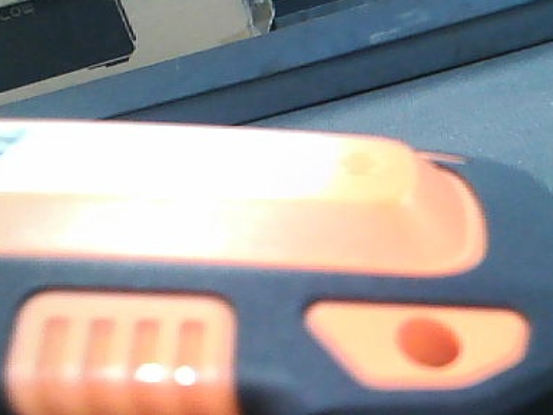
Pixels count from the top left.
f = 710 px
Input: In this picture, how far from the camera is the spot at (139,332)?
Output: about 0.063m
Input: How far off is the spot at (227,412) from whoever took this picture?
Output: about 0.060m
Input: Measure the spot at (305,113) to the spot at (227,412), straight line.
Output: about 0.627m
